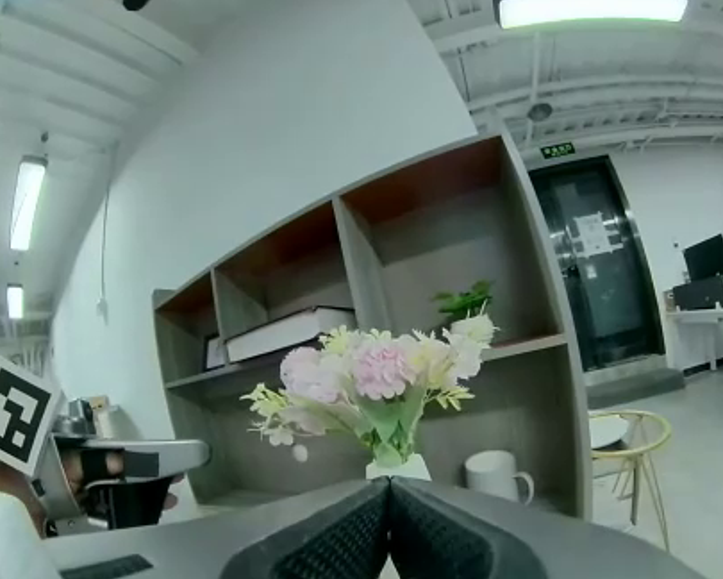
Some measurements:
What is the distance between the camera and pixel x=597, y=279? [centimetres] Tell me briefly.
276.0 cm from the camera.
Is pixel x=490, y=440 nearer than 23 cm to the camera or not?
no
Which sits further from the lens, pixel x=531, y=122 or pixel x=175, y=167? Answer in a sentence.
That's pixel x=531, y=122.
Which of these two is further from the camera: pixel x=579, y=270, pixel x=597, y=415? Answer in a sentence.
Pixel x=579, y=270 is more distant.
